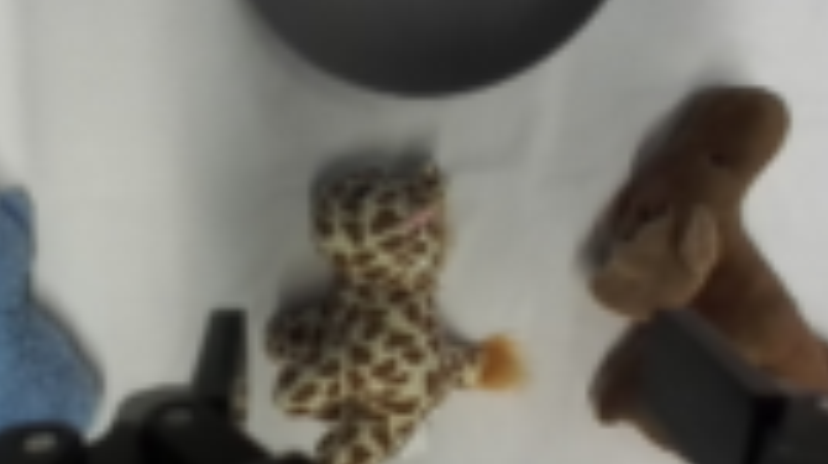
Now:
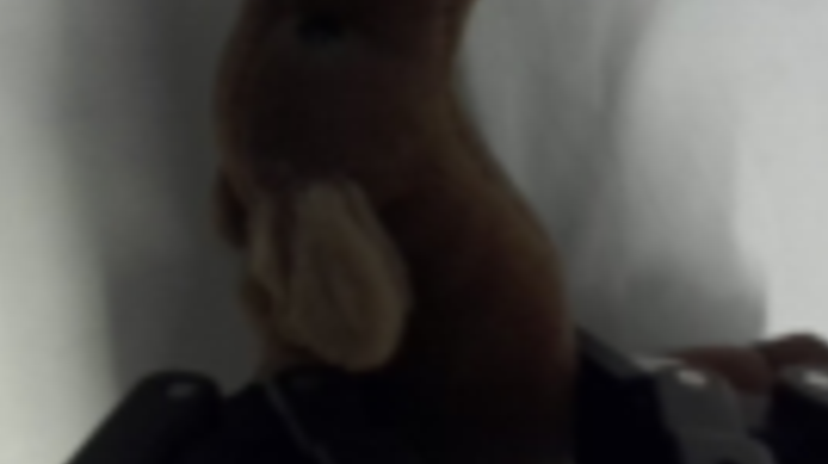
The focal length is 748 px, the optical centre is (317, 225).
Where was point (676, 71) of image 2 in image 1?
[817, 187]
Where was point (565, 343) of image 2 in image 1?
[762, 286]
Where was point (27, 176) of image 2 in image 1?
[551, 187]
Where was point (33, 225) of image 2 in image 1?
[547, 206]
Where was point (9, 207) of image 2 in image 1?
[540, 197]
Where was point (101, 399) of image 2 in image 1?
[550, 278]
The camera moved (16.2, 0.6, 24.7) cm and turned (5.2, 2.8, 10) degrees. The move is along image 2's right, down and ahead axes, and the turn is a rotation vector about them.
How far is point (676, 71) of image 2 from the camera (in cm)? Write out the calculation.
Same point in image 1: (817, 187)
Lens distortion: small
Without the rotation = (817, 187) rotated by (-5.2, -2.8, -10) degrees = (756, 175)
Parallax in y = 175 − 71 = 104 px
Pixels from centre = 175 − 225 = -50 px
Depth = (focal length × move down − pixels from centre × move ahead) / parallax = (748 × 0.6 − (-50) × 24.7) / 104 = (448.8 − (-1235)) / 104 = 1683.8 / 104 = 16.2 cm
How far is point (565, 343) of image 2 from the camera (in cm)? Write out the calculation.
Same point in image 1: (762, 286)
Lens distortion: small
Without the rotation = (762, 286) rotated by (-5.2, -2.8, -10) degrees = (726, 278)
Parallax in x = 726 − 565 = 161 px
Pixels from centre = 726 − 317 = 409 px
Depth = (focal length × move right − pixels from centre × move ahead) / parallax = (748 × 16.2 − 409 × 24.7) / 161 = (12117.6 − 10102.3) / 161 = 2015.3 / 161 = 12.5 cm
